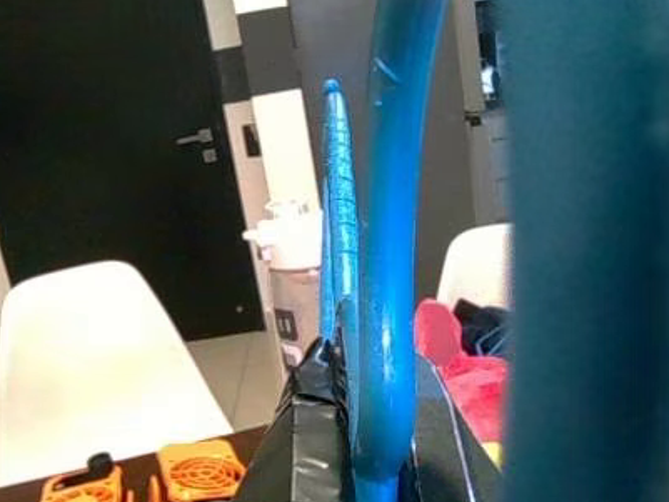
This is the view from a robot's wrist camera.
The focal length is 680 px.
The front-to-back separation from the spot at (377, 37) back to the spot at (167, 461) is 16.0 inches.
The distance from the camera to the spot at (429, 0) is 2.6 inches.
From the lens, the spot at (261, 466) is about 2.9 inches away.
The spot at (429, 0) and the spot at (167, 461) are 18.3 inches apart.
The spot at (376, 436) lies at roughly 2.6 inches from the camera.
The spot at (186, 447) is at a depth of 19.6 inches.
The spot at (369, 496) has a depth from the camera of 2.7 inches.
